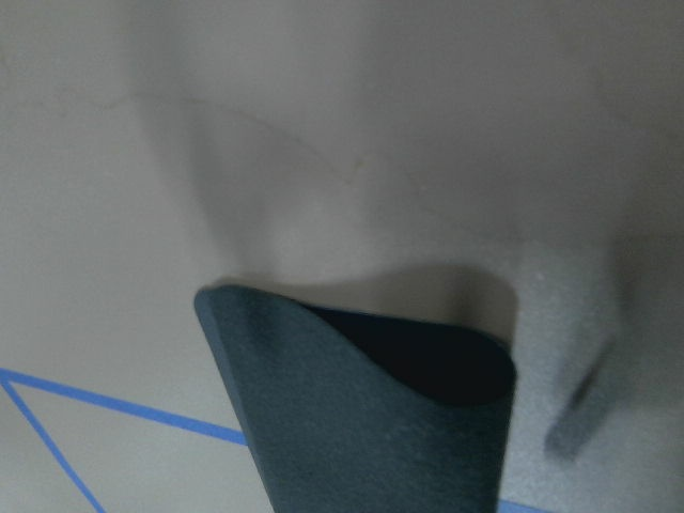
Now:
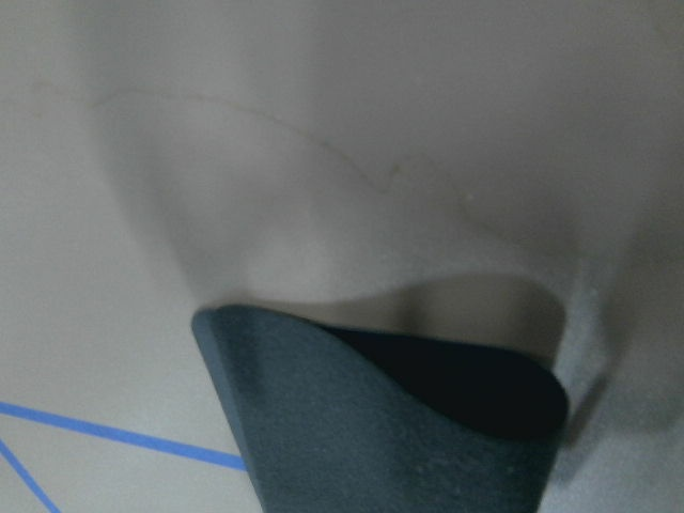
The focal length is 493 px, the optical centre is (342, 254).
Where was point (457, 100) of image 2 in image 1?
[405, 103]
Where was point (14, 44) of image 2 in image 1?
[44, 56]
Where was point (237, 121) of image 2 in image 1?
[226, 121]
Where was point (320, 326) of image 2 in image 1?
[303, 306]
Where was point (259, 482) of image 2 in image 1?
[257, 456]
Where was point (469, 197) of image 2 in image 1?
[423, 188]
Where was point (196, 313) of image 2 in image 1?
[197, 293]
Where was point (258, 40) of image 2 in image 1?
[239, 52]
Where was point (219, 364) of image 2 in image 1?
[219, 342]
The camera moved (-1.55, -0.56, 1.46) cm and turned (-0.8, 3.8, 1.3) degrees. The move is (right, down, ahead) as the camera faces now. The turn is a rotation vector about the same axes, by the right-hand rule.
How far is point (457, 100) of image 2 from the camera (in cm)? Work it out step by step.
In image 1: (405, 103)
Lens distortion: small
With the camera's turn undone = (405, 103) rotated by (0.8, -3.8, -1.3) degrees = (369, 95)
Shift in x = 369 - 457 = -88 px
Pixels from centre = 369 - 342 = 27 px
Depth = (focal length · move right - pixels from centre · move ahead) / shift = (493 · (-1.55) - 27 · 1.46) / (-88) = (-764.15 - 39.42) / (-88) = -803.57 / (-88) = 9.1 cm
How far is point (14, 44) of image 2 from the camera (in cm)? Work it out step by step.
In image 1: (44, 56)
Lens distortion: small
With the camera's turn undone = (44, 56) rotated by (0.8, -3.8, -1.3) degrees = (-9, 46)
Shift in x = -9 - 14 = -23 px
Pixels from centre = -9 - 342 = -351 px
Depth = (focal length · move right - pixels from centre · move ahead) / shift = (493 · (-1.55) - (-351) · 1.46) / (-23) = (-764.15 - (-512.46)) / (-23) = -251.69 / (-23) = 10.9 cm
